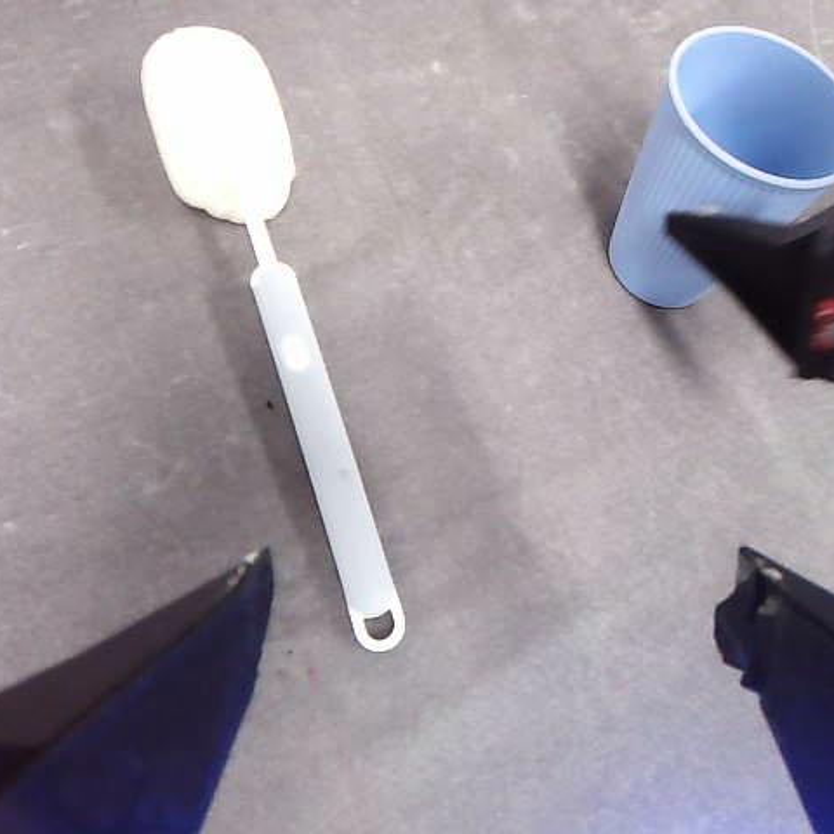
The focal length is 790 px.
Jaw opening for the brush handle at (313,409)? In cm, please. The brush handle at (313,409): about 1.9 centimeters.
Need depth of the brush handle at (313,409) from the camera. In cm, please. Its depth is about 31.6 centimeters.
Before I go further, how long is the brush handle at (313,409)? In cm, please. 16.5 centimeters end to end.
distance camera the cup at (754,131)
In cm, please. 35.7 centimeters, roughly.
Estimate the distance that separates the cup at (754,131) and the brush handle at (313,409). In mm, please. My estimate is 231 millimeters.
